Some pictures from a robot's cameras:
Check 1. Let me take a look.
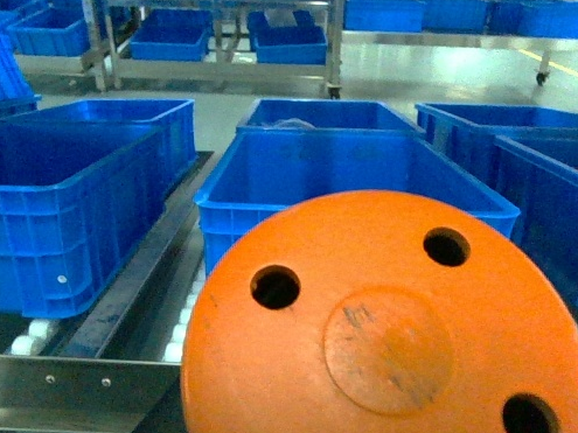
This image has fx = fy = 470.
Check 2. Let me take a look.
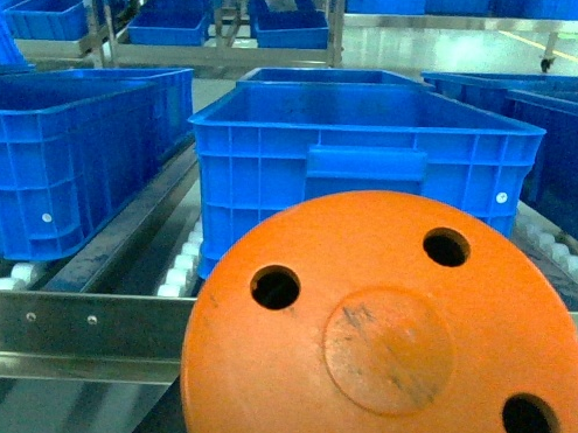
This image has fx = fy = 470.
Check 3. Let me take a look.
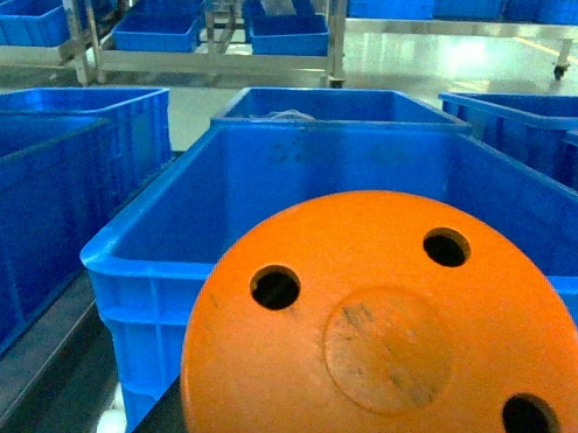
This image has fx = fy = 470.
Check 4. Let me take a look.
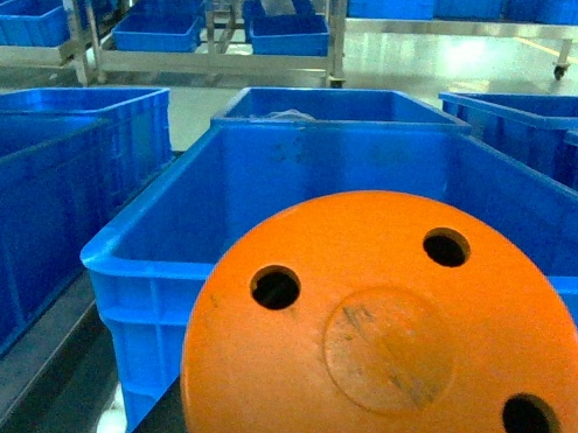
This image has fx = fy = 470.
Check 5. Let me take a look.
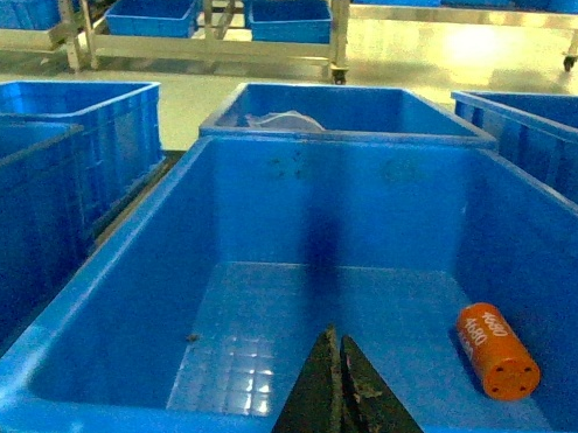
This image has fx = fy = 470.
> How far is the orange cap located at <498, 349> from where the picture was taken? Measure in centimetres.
About 38.0 cm
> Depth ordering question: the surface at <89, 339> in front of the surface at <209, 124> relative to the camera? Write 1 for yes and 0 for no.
1
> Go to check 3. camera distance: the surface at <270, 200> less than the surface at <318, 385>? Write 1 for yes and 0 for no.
0
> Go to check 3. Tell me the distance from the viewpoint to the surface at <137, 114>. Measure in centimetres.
About 85.4 cm
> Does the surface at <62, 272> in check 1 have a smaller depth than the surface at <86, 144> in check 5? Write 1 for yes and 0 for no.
1
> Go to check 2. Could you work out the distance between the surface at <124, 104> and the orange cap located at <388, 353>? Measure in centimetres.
About 69.3 cm
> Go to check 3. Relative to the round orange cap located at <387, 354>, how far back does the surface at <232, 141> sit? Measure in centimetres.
About 54.7 cm
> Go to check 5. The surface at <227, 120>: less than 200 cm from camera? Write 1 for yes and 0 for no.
1
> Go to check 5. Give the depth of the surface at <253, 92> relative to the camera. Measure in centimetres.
About 97.2 cm
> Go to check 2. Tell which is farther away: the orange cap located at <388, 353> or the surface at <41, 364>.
The surface at <41, 364>
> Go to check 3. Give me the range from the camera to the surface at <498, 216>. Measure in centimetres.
About 47.7 cm
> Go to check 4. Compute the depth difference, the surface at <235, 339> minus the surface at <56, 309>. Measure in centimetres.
About -37.1 cm
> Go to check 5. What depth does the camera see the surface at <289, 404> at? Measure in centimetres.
About 7.6 cm
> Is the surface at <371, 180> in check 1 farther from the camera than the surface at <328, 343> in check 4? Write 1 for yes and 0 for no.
1
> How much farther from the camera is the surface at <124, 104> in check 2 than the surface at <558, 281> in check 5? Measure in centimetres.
32.3 cm
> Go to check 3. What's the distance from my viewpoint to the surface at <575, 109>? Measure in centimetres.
About 107.0 cm
